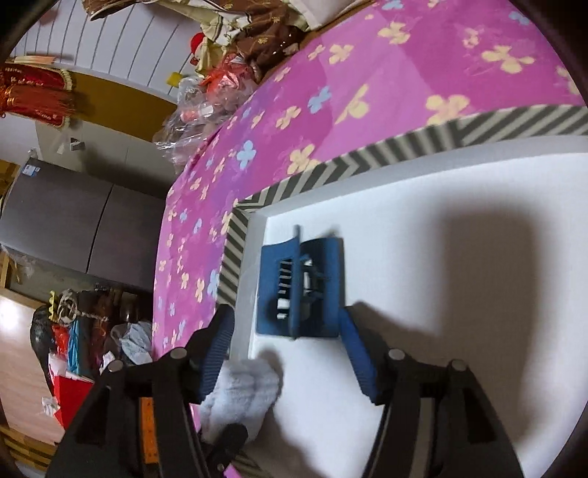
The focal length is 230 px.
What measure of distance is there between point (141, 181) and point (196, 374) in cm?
177.3

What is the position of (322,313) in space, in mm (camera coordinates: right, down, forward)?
(23, 37, 130)

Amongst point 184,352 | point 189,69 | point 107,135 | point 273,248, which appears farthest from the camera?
point 107,135

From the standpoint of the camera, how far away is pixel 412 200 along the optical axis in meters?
0.11

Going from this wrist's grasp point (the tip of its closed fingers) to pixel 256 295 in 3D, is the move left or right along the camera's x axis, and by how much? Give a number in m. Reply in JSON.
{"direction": "left", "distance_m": 0.025}

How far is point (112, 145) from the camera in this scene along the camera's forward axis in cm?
102.0

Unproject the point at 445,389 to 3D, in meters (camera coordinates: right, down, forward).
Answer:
(0.058, 0.050, 0.053)

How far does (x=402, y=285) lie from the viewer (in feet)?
0.35

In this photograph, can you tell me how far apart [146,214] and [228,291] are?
1221 mm

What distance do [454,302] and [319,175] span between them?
0.346 ft

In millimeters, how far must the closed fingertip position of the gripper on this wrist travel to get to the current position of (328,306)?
26

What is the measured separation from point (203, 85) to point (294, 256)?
0.75 metres

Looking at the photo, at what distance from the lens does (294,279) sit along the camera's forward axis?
12.9 cm

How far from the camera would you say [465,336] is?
2.89 inches

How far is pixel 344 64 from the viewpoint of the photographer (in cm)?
19.0

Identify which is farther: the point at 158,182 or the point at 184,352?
the point at 158,182

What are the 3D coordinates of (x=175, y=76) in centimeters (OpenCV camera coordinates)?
(-45.2, -73.3, 64.6)

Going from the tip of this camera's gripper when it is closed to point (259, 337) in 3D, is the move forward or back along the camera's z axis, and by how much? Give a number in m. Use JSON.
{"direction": "forward", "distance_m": 0.055}

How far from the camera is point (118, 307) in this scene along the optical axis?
1013mm

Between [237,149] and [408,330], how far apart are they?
36.6 cm

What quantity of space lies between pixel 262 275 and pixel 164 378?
10.2 cm

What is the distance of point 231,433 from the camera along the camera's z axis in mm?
117

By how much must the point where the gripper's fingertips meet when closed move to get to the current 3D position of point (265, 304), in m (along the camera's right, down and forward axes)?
(-0.013, -0.001, 0.018)

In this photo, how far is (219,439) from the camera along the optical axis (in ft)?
0.37

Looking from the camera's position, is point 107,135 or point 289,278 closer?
point 289,278

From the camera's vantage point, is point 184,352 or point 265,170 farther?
point 265,170

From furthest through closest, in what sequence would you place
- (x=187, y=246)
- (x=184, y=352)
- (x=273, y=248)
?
1. (x=187, y=246)
2. (x=273, y=248)
3. (x=184, y=352)
